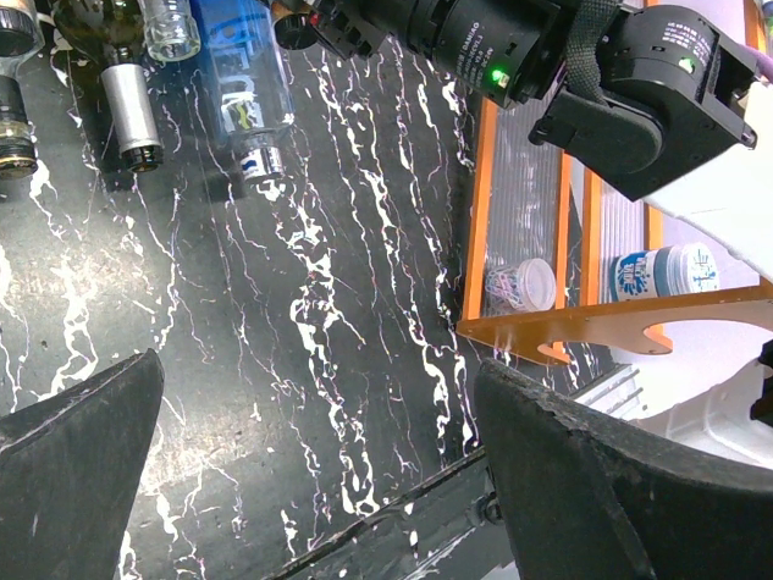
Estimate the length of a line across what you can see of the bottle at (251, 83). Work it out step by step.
Real span ~ 6.2 cm
Endpoints: (209, 92), (284, 76)
Apparent span = sqrt((284 - 209)**2 + (92 - 76)**2) = 77 px
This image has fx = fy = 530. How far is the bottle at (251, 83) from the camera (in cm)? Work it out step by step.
Distance from the camera = focal length * real span / apparent span = 530 * 6.2 / 77 = 42.7 cm
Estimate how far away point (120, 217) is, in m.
0.401
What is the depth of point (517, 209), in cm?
69.5
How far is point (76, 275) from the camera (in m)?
0.377
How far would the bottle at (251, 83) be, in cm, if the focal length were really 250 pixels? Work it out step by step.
Distance from the camera = focal length * real span / apparent span = 250 * 6.2 / 77 = 20.1 cm
